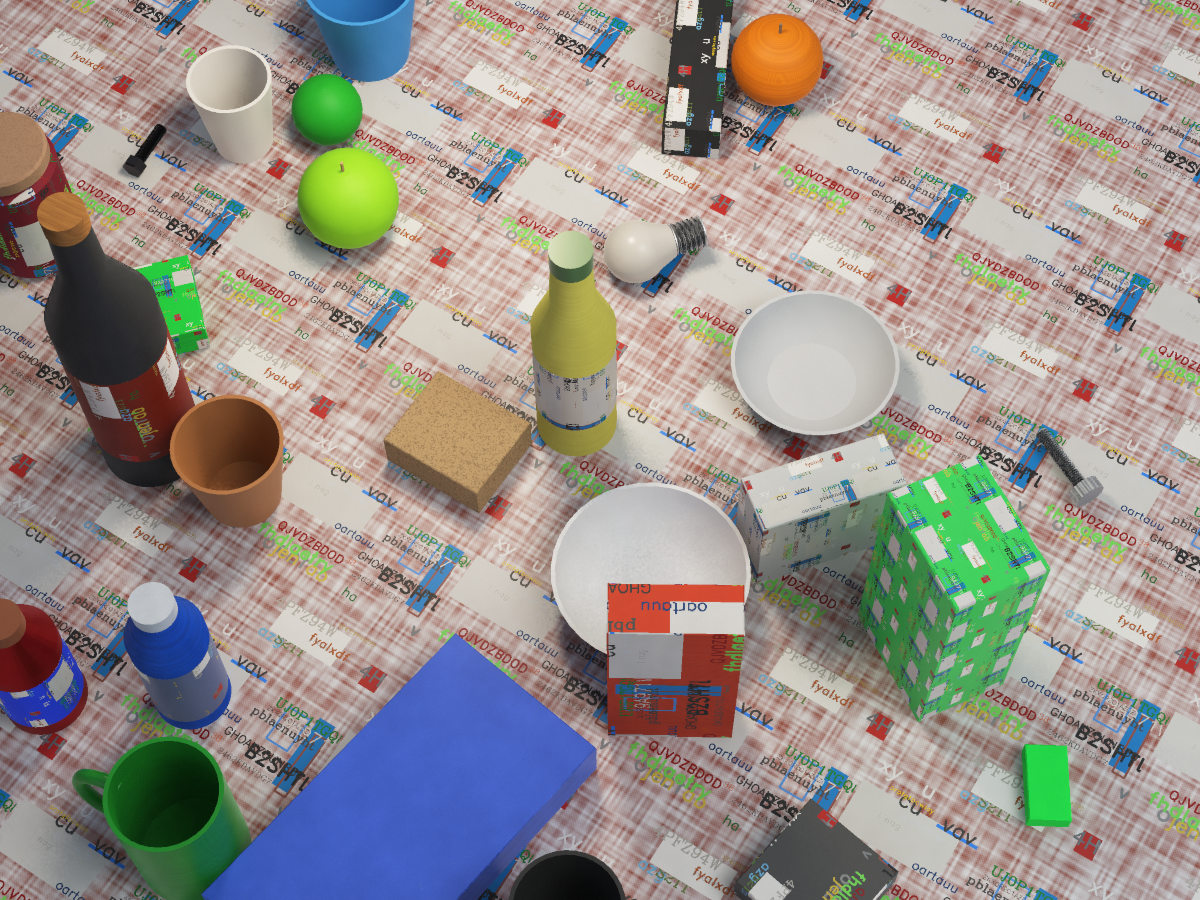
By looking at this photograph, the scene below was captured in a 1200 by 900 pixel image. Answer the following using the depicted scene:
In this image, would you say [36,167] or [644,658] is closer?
[644,658]

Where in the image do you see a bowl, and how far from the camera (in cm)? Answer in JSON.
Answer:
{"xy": [815, 362], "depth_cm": 161.9}

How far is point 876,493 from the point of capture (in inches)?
57.91

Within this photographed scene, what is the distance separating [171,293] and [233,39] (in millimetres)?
271

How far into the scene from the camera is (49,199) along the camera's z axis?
1.336m

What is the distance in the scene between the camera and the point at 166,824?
1449mm

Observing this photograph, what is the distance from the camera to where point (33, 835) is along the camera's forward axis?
1.451 m

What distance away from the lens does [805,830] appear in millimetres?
1420

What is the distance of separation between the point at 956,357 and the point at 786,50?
282 millimetres

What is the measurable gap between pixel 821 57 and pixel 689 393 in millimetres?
308

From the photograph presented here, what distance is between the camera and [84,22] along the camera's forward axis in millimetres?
1788

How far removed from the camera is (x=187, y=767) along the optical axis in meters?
1.404

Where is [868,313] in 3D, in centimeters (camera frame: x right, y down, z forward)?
(20.3, -10.3, 160.5)

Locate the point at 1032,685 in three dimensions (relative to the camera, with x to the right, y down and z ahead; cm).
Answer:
(30.4, 16.6, 149.7)

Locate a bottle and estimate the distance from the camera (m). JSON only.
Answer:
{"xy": [175, 657], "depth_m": 1.389}

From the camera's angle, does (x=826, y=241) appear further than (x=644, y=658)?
Yes

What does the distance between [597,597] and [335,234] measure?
0.354 metres

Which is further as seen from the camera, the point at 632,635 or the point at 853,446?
the point at 853,446

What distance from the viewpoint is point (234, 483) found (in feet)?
5.164
